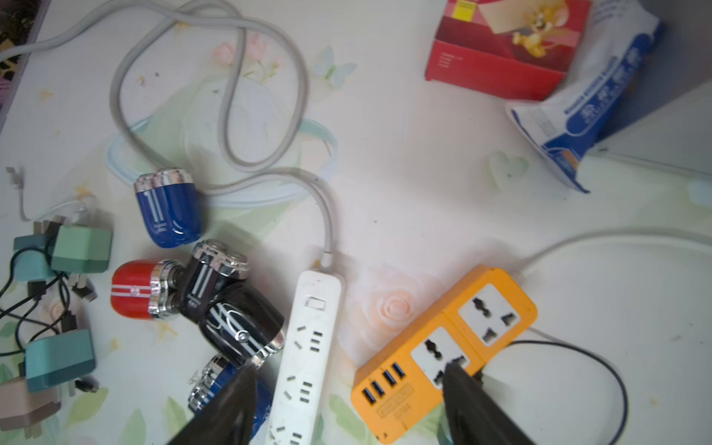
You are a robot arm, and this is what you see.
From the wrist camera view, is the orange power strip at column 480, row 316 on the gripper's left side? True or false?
false
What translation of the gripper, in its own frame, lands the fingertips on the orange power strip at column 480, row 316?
right by 10.4 cm / down by 5.7 cm / forward by 9.0 cm
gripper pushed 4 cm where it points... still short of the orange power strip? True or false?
true
